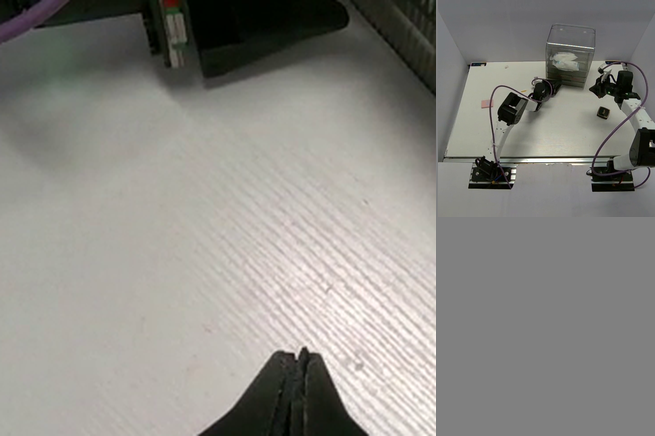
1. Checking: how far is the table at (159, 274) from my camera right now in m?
about 0.36 meters
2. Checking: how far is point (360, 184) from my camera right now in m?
about 0.35 meters
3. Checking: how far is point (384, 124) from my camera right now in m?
about 0.36 meters
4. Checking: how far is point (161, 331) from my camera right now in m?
about 0.34 meters
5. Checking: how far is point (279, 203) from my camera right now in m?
about 0.36 meters
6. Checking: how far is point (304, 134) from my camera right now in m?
about 0.37 meters
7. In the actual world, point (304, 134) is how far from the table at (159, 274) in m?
about 0.10 meters
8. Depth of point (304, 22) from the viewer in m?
about 0.36 meters
